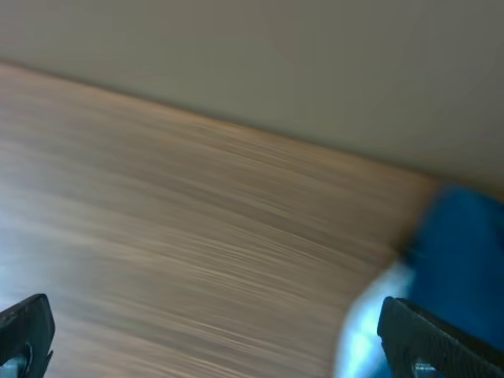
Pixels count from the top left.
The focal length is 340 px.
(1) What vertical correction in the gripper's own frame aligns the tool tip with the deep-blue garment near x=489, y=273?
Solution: The gripper's vertical error to the deep-blue garment near x=489, y=273, expressed in its own frame, is 112 mm down.
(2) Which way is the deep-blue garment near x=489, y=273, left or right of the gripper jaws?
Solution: With the gripper as reference, the deep-blue garment sits to the right.
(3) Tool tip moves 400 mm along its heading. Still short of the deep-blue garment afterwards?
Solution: No
